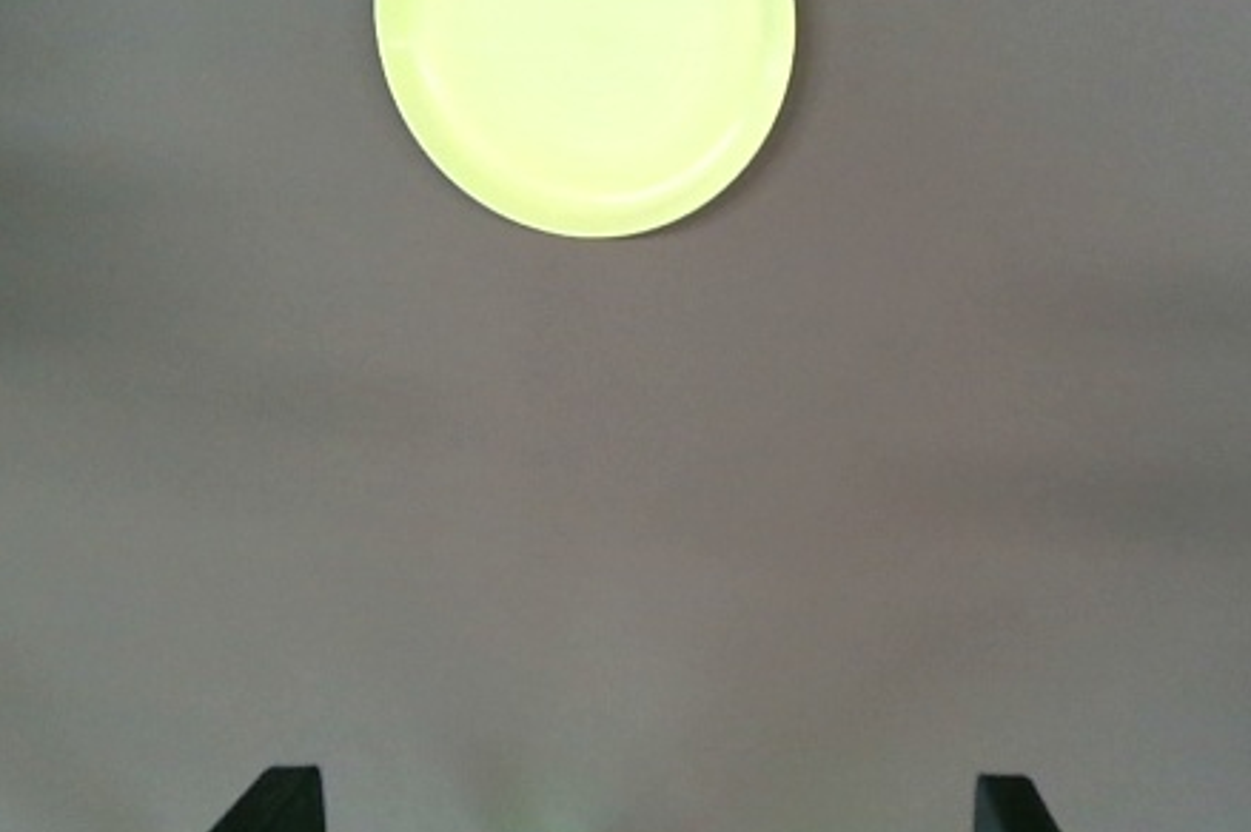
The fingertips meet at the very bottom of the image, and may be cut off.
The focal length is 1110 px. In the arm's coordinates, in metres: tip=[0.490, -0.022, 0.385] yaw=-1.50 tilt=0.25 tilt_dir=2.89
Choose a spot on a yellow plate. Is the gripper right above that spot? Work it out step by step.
Yellow plate: pixel (585, 4)
Where the gripper would land: (766, 245)
Offset right in the picture ≈ -0.080 m
Offset up in the picture ≈ 0.109 m
Picture right, in the arm's axes = (cos(yaw), sin(yaw)) = (cos(-1.50), sin(-1.50)) = (0.071, -0.997)
Picture up, in the arm's axes = (-sin(yaw), cos(yaw)) = (0.997, 0.071)
Move = offset right × picture right + offset up × picture up = -0.080 × (0.071, -0.997) + 0.109 × (0.997, 0.071) = (0.103, 0.087) m
Goal = tip + move = (0.490, -0.022) + (0.103, 0.087) = (0.593, 0.065) m
Length of the move = √(0.103² + 0.087²) = 0.135 m
Lined up (within 0.02 m)? 0.135 ≥ 0.02, so no
